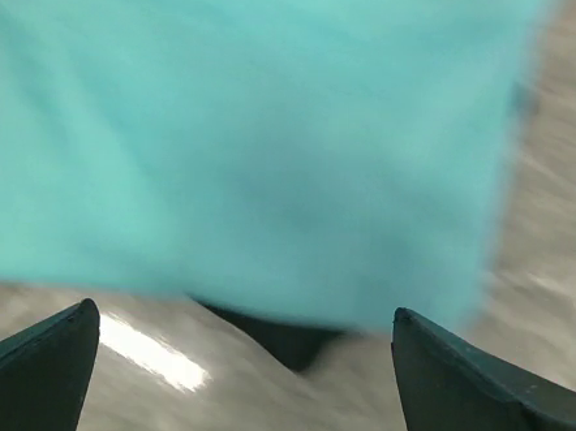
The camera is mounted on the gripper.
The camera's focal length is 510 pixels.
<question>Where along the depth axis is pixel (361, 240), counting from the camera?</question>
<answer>22.7 cm</answer>
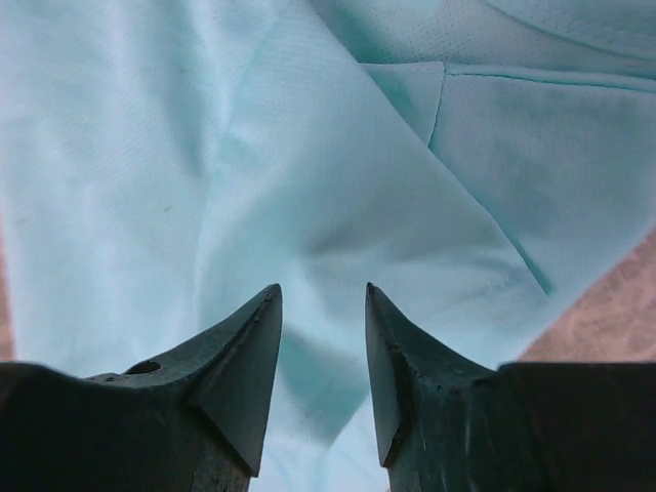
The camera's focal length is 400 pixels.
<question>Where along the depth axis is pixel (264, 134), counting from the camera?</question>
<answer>12.4 cm</answer>
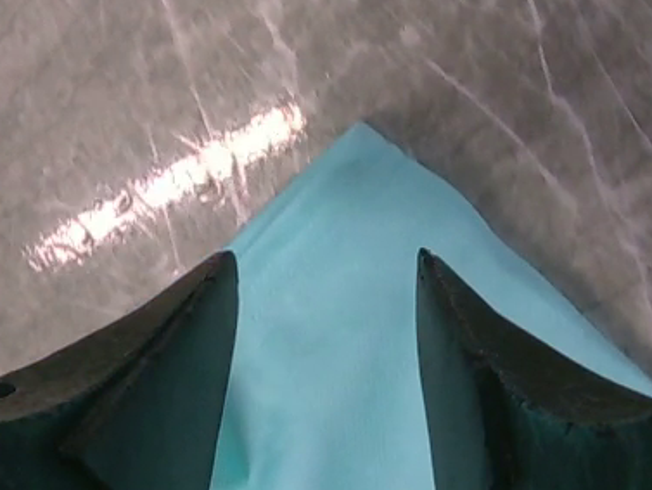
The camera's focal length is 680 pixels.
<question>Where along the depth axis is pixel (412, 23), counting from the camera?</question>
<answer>17.4 cm</answer>
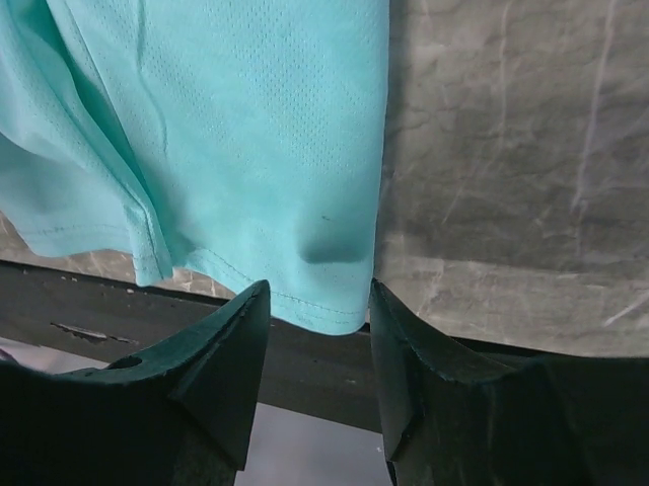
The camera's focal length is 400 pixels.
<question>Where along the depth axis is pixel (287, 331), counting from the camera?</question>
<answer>23.0 cm</answer>
